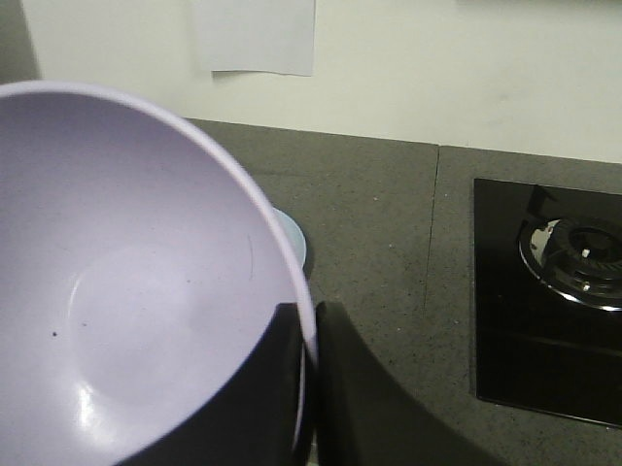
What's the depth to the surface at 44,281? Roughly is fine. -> In camera coordinates, the surface at 44,281 has a depth of 17 cm.
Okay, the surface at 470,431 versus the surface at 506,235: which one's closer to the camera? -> In the depth comparison of the surface at 470,431 and the surface at 506,235, the closer one is the surface at 470,431.
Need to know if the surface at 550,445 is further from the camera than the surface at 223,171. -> Yes
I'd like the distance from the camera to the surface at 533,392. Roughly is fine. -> The estimated depth of the surface at 533,392 from the camera is 48 cm.
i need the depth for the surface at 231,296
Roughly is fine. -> The surface at 231,296 sits 16 cm from the camera.
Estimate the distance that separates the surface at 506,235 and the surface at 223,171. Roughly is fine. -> The actual distance between the surface at 506,235 and the surface at 223,171 is close to 59 cm.
